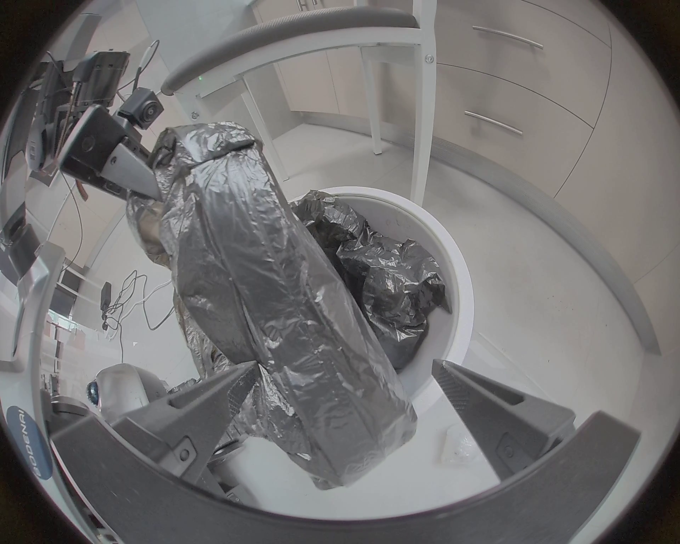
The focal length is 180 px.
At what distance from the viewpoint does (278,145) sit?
2.771 ft

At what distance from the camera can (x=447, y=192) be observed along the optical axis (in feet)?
1.567

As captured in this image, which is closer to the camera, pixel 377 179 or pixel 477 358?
pixel 477 358

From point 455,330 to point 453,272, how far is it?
45mm

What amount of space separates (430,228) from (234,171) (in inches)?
6.06

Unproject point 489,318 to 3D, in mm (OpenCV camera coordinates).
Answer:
(313, 96, 310)

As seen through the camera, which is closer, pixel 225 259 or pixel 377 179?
pixel 225 259

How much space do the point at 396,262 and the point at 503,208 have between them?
21.38 inches

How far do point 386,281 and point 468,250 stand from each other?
370 millimetres

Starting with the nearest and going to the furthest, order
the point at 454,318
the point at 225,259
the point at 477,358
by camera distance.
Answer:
the point at 225,259 → the point at 454,318 → the point at 477,358

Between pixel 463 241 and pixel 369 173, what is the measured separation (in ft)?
1.221

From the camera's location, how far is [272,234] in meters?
0.072

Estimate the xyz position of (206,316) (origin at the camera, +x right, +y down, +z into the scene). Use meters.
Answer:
(-0.065, 0.022, 0.077)

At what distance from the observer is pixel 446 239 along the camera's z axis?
0.142 metres

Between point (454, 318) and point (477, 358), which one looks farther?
point (477, 358)

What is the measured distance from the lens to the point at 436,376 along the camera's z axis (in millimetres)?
88

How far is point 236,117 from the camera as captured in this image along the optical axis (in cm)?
67.2

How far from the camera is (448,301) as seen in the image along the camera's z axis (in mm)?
133

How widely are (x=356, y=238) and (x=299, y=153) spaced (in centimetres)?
78.0

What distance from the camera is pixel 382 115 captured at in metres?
0.523

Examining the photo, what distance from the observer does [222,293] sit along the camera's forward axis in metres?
0.074

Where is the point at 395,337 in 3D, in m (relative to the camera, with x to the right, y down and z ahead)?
(0.050, 0.057, 0.153)

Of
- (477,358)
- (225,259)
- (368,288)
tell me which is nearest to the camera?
(225,259)
